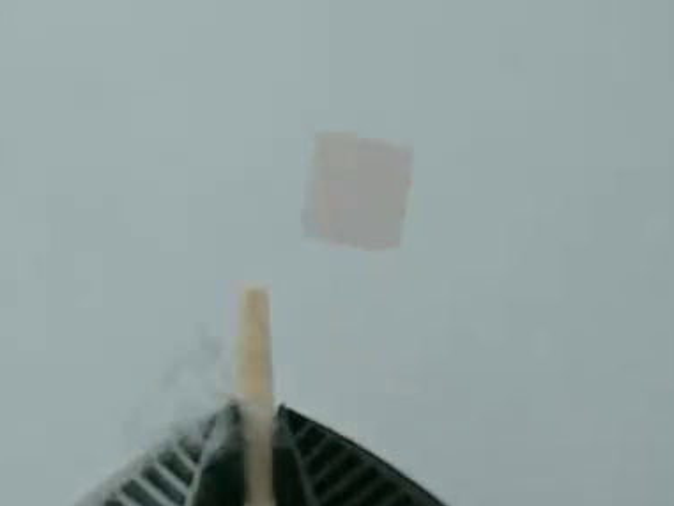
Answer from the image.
> What depth would a depth sensor at the camera report for the surface at (160, 11) in centimeters?
39.5
> Camera distance of the surface at (289, 110) in centimeters?
41.3
> What's the depth of the surface at (623, 250) in this frame in centimeters?
46.8
> Would you say the surface at (482, 2) lies more than 30 centimeters from where the camera is? Answer yes or no.
Yes.
> What's the depth to the surface at (329, 94) in centimeters?
41.9
> The surface at (200, 85) is how far from the camera in centimeters?
40.1
> Depth to the surface at (413, 239), please. Use centimeters.
43.7
